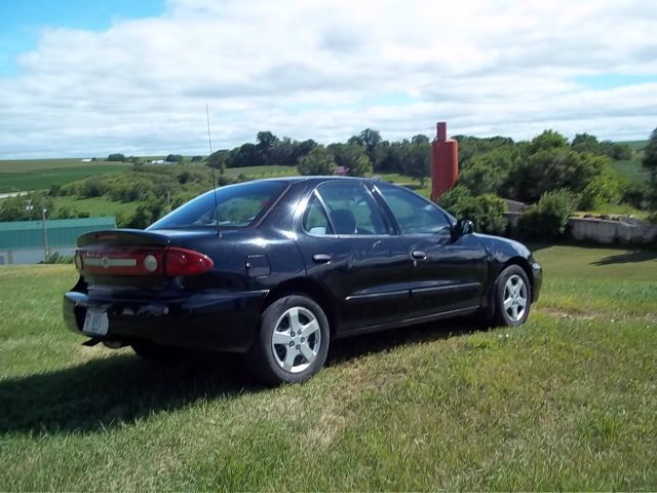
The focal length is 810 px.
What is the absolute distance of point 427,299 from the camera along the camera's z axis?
6254mm

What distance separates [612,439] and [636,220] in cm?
6465

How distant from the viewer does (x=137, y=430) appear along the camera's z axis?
14.4ft

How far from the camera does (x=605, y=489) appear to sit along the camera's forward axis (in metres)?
3.61

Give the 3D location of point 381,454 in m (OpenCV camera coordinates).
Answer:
(0.26, 1.02, 3.98)

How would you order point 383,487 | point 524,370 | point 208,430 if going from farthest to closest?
point 524,370
point 208,430
point 383,487

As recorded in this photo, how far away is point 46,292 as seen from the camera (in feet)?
40.1

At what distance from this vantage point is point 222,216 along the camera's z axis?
5.71 meters

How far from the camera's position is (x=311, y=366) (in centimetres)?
534

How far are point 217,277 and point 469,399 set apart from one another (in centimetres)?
167

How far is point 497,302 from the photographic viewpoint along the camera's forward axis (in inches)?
271

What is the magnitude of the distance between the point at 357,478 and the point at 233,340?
1.45 metres

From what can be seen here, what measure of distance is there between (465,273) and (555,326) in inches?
36.0

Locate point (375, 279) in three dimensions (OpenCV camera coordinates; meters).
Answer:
(0.34, 0.24, 5.82)

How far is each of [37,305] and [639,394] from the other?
7.42 meters

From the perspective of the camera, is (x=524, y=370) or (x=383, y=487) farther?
(x=524, y=370)

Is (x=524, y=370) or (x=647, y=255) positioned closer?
(x=524, y=370)

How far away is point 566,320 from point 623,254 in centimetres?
5339

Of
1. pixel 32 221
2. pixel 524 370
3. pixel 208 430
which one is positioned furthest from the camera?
pixel 32 221

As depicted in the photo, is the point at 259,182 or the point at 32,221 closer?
the point at 259,182

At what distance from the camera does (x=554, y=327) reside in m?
6.73

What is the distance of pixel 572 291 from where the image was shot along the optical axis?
10.8m

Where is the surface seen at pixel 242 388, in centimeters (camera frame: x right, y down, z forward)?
(-55, 91, 517)
